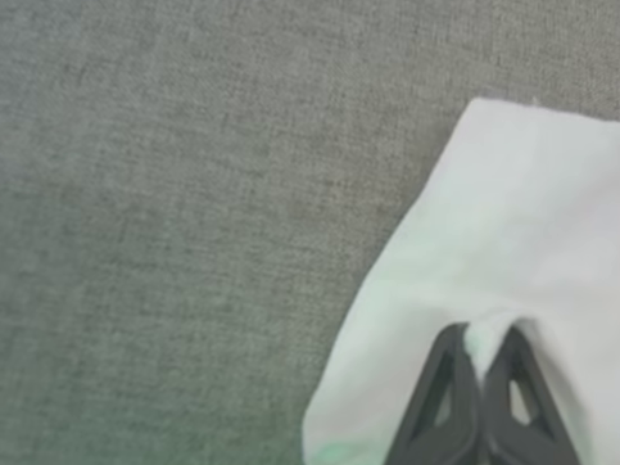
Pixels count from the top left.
### How long would a straight line from the white sleeve at pixel <543, 243> to the spot at pixel <19, 139> be?
A. 2.4 inches B. 3.8 inches
B.

### Where along the depth axis is the white sleeve at pixel <543, 243>, counting from the camera?
A. 8.7 inches B. 16.5 inches C. 4.6 inches
C.

### Which lies at the greater depth: the spot at pixel <190, 14> or the spot at pixel <390, 276>?
A. the spot at pixel <190, 14> B. the spot at pixel <390, 276>
A.

### If you measured straight from the spot at pixel <390, 276> to the spot at pixel <325, 219> with a ruler, what would you get, in inches?
0.8 inches.

### depth from camera for the spot at pixel <268, 384>
A. 7.8 inches B. 13.2 inches C. 4.6 inches
C.

### From the camera, how far is the spot at pixel <121, 140>?
A. 5.2 inches B. 8.0 inches
A.

### What distance is the spot at pixel <50, 103> from the camera at?
A. 14.1 inches B. 8.6 inches C. 5.3 inches D. 23.0 inches
C.

